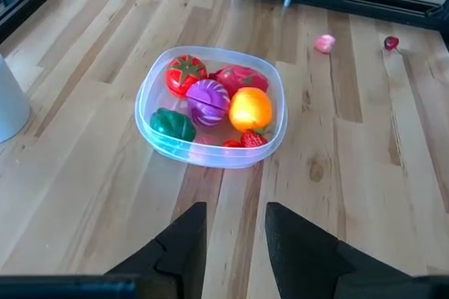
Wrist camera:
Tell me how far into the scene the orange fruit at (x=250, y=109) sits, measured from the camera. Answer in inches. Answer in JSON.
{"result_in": 12.9}
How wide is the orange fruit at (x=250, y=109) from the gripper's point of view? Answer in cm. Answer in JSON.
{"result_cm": 4.6}
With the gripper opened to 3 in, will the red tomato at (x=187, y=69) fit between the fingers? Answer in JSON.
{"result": true}
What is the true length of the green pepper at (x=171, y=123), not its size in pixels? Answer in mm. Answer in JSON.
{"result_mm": 51}
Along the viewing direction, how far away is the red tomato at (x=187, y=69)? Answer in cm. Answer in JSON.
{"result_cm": 35.4}
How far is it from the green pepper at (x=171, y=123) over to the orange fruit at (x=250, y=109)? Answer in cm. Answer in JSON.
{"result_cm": 8.8}
